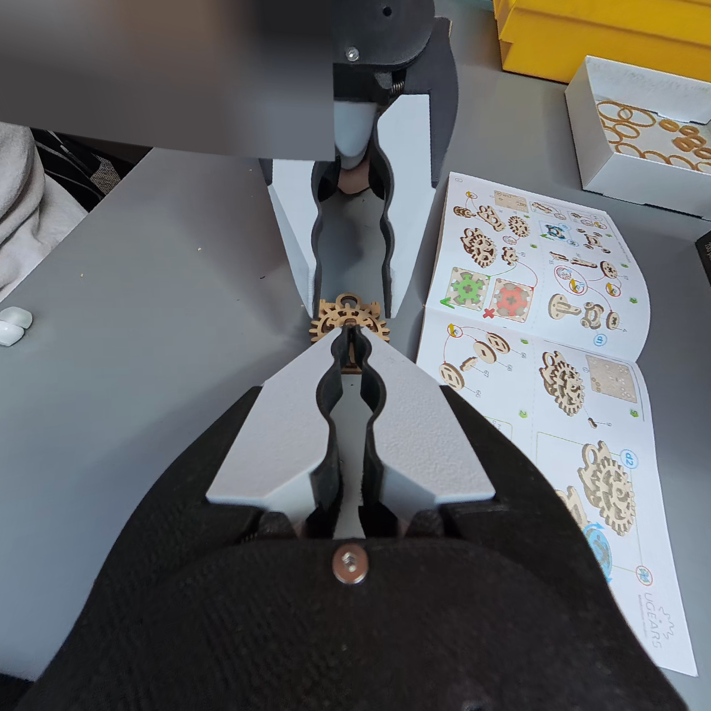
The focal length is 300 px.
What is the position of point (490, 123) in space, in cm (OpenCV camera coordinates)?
(14.1, -24.2, 31.0)

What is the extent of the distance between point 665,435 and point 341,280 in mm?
217

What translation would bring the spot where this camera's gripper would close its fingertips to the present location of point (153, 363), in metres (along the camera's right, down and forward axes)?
(-0.111, 0.018, 0.013)

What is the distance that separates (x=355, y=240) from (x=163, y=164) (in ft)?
0.547

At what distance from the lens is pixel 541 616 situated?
0.145ft

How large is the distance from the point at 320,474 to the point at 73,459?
0.479ft

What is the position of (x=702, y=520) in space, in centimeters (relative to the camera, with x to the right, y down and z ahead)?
(18.2, 8.7, 15.6)

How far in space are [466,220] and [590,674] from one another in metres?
0.238

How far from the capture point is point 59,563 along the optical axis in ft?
0.408

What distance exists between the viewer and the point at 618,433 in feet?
0.563

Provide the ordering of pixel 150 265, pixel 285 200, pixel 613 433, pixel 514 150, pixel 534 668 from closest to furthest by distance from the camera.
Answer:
pixel 534 668
pixel 285 200
pixel 613 433
pixel 150 265
pixel 514 150

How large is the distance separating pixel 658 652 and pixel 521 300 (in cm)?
18.0

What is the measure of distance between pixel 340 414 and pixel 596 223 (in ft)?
0.876

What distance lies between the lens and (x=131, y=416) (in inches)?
6.02

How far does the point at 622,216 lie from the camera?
263mm

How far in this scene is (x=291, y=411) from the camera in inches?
3.41

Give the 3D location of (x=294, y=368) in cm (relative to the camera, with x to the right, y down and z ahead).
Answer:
(-2.1, 0.4, 10.4)

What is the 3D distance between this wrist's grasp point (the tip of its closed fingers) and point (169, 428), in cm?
10.6

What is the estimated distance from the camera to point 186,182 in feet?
0.756

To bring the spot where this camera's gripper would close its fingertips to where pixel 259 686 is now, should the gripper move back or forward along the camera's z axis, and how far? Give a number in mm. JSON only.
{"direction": "back", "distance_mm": 115}

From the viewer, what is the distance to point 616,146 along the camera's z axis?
0.311m

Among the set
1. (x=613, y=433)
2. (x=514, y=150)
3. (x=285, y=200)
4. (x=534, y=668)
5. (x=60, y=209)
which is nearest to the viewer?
(x=534, y=668)

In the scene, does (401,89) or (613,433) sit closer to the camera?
(401,89)

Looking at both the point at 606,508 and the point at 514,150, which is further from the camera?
the point at 514,150

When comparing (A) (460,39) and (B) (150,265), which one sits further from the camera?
(A) (460,39)

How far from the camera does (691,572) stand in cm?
14.5

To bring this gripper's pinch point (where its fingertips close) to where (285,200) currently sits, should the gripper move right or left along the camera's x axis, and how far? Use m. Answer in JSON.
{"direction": "left", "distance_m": 0.031}
